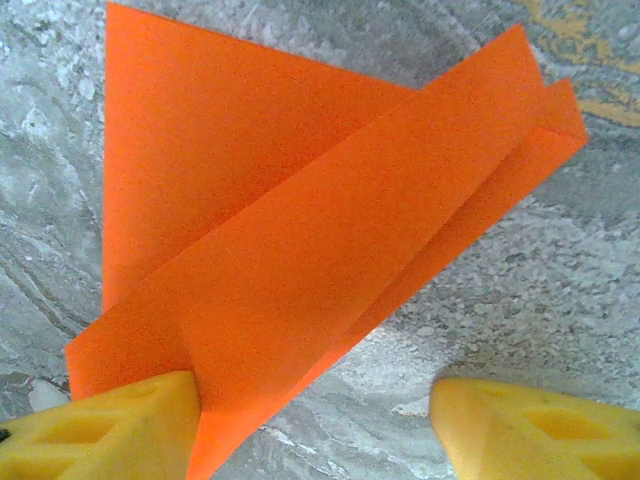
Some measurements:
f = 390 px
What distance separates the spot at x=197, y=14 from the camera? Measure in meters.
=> 0.071
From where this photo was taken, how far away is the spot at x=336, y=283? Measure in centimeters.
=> 7.3
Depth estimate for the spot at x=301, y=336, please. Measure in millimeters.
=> 79
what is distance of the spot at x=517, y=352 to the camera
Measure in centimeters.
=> 8.2
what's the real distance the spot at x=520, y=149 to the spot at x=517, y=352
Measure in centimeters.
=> 4.4
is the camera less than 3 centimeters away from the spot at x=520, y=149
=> no
